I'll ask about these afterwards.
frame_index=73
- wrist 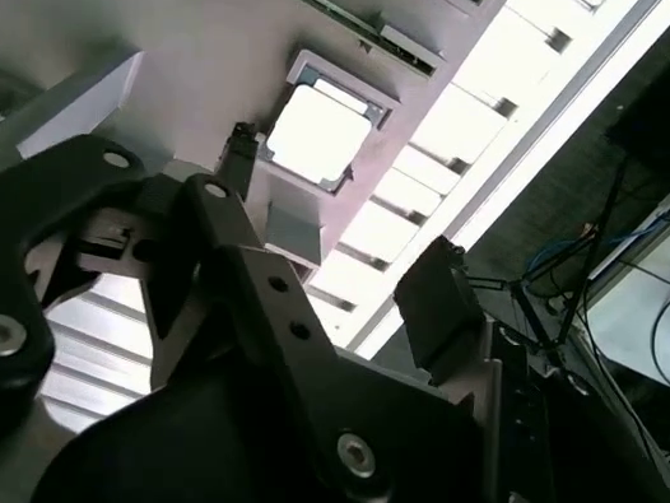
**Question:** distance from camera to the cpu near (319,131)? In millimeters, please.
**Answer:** 253

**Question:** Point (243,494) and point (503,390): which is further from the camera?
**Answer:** point (503,390)

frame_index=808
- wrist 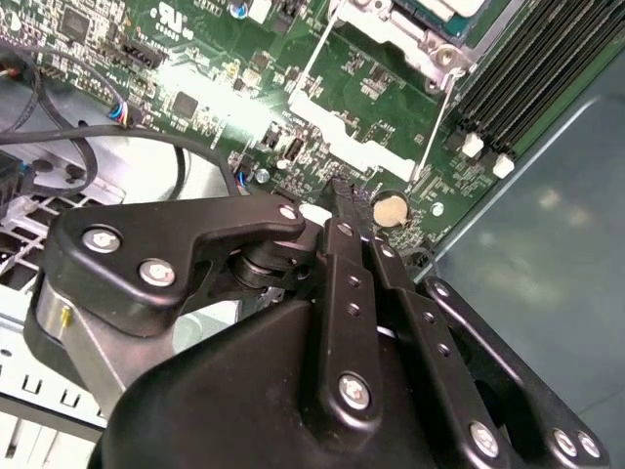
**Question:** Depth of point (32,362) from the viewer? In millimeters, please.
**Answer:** 181

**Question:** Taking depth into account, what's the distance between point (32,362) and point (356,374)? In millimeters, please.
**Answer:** 185

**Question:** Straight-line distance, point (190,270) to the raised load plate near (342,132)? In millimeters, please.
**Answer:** 97

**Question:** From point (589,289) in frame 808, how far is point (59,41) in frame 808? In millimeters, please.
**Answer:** 287

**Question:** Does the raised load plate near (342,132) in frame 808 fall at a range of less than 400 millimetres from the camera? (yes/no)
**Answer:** Yes

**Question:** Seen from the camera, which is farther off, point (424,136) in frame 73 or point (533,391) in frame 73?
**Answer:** point (424,136) in frame 73

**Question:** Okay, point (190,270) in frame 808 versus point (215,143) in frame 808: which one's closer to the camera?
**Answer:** point (190,270) in frame 808

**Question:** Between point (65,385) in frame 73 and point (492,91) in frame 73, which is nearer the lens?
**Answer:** point (492,91) in frame 73

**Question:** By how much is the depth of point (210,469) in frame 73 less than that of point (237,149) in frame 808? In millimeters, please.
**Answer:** 148

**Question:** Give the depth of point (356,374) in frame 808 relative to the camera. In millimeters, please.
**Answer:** 66

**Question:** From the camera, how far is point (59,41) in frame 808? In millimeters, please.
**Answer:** 183

